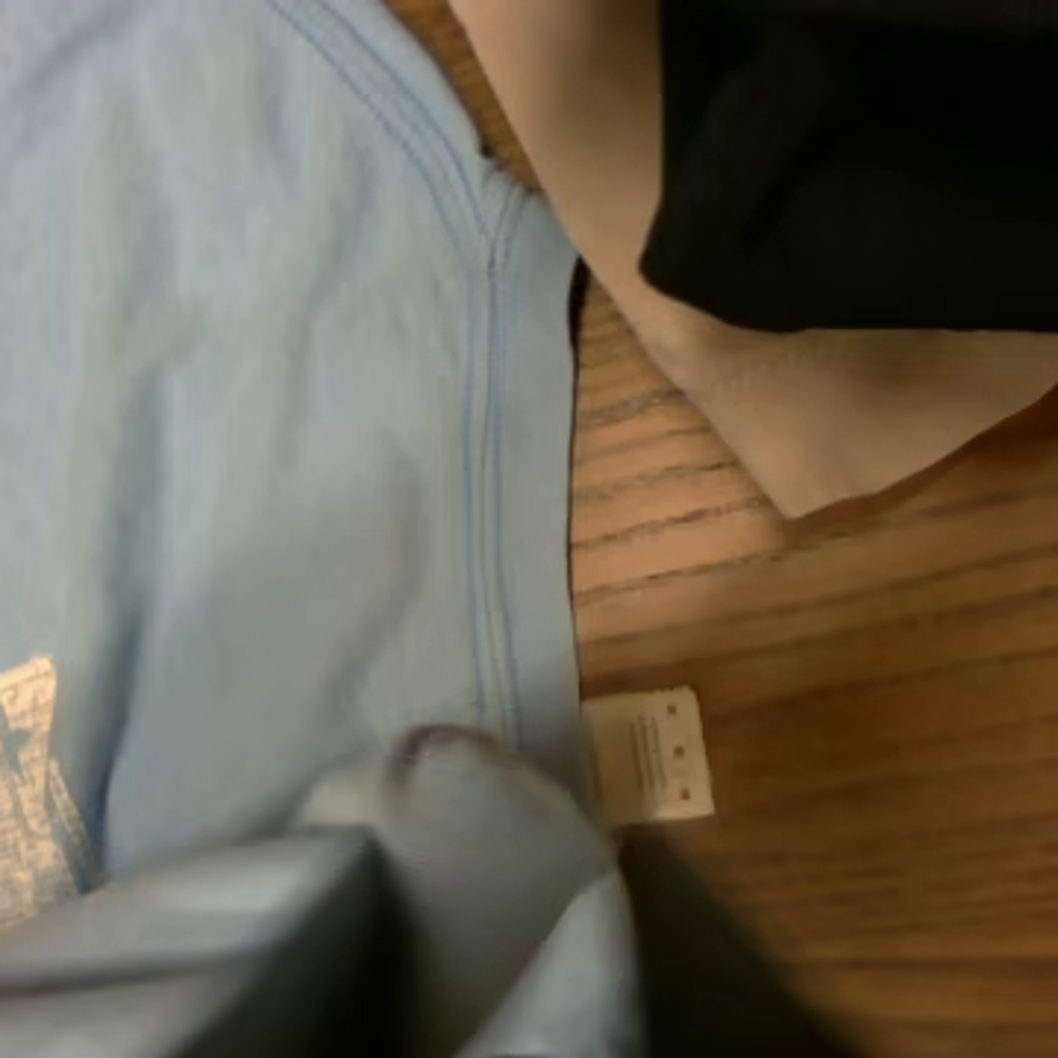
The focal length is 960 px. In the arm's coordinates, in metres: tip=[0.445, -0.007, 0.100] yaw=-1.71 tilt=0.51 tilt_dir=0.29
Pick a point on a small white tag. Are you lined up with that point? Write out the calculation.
Small white tag: pixel (645, 724)
Where the gripper would land: (633, 710)
Offset right in the image: about 0.002 m
Offset up in the image: about -0.003 m
Image right, in the arm's axes = (cos(yaw), sin(yaw)) = (cos(-1.71), sin(-1.71)) = (-0.139, -0.990)
Image up, in the arm's axes = (-sin(yaw), cos(yaw)) = (0.990, -0.139)
Move = offset right * image right + offset up * image up = 0.002 * (-0.139, -0.990) + (-0.003) * (0.990, -0.139) = (-0.003, -0.002) m
Target = tip + move = (0.445, -0.007) + (-0.003, -0.002) = (0.442, -0.009) m
Length of the move = sqrt((-0.003)^2 + (-0.002)^2) = 0.004 m
Lined up (within 0.02 m)? 0.004 < 0.02, so yes
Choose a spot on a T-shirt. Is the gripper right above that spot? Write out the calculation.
T-shirt: pixel (74, 277)
Where the gripper would land: (633, 710)
Offset right in the image: about -0.140 m
Offset up in the image: about 0.101 m
Image right, in the arm's axes = (cos(yaw), sin(yaw)) = (cos(-1.71), sin(-1.71)) = (-0.139, -0.990)
Image up, in the arm's axes = (-sin(yaw), cos(yaw)) = (0.990, -0.139)
Move = offset right * image right + offset up * image up = -0.140 * (-0.139, -0.990) + 0.101 * (0.990, -0.139) = (0.119, 0.125) m
Target = tip + move = (0.445, -0.007) + (0.119, 0.125) = (0.564, 0.118) m
Length of the move = sqrt(0.119^2 + 0.125^2) = 0.173 m
Lined up (within 0.02 m)? 0.173 >= 0.02, so no
